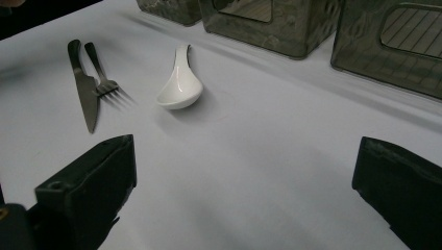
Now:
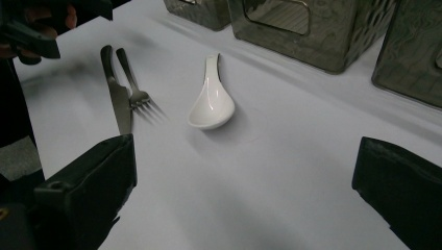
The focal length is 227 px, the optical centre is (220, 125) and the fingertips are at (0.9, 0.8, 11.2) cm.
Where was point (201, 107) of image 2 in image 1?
[170, 90]
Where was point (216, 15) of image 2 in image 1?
[187, 11]
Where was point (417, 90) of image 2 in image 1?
[370, 69]
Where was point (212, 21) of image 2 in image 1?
[183, 17]
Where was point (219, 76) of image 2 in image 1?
[189, 63]
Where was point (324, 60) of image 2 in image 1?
[289, 48]
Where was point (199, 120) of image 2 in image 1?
[167, 100]
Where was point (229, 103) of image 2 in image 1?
[198, 85]
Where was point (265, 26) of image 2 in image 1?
[232, 17]
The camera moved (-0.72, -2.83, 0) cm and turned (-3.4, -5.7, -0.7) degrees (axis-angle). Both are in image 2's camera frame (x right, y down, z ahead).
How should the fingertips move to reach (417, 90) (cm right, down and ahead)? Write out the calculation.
In image 1: (370, 69)
Lens distortion: small
With the camera's turn undone = (370, 69) rotated by (3.4, 5.7, 0.7) degrees = (409, 52)
Disparity in y = 52 - 90 = -38 px
Pixels from centre = 52 - 125 = -73 px
Depth = (focal length × move down - pixels from centre × move ahead) / disparity = (227 × (-2.83) - (-73) × 0) / (-38) = (-642.41 - 0) / (-38) = -642.41 / (-38) = 16.9 cm
Right of the camera ≈ 14.8 cm
Down from the camera ≈ -2.7 cm
From the fingertips = (right, down, depth) - fingertips = (14.8, -2.7, 16.9) - (0.9, 0.8, 11.2) = (13.9, -3.5, 5.7) cm
Would the fingertips close on that exact spot? no
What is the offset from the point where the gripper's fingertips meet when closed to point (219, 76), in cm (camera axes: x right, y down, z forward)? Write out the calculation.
In image 1: (189, 63)
Lens distortion: small
With the camera's turn undone = (189, 63) rotated by (3.4, 5.7, 0.7) degrees = (212, 49)
Disparity in y = 49 - 76 = -27 px
Pixels from centre = 49 - 125 = -76 px
Depth = (focal length × move down - pixels from centre × move ahead) / disparity = (227 × (-2.83) - (-76) × 0) / (-27) = (-642.41 - 0) / (-27) = -642.41 / (-27) = 23.8 cm
Right of the camera = (x - centre x) × depth / focal length = (219 - 220) × 23.8 / 227 = -0.1 cm
Down from the camera = (y - centre y) × depth / focal length = (76 - 125) × 23.8 / 227 = -5.1 cm
From the fingertips = (right, down, depth) - fingertips = (-0.1, -5.1, 23.8) - (0.9, 0.8, 11.2) = (-1.0, -5.9, 12.6) cm
Would the fingertips close on that exact spot? no
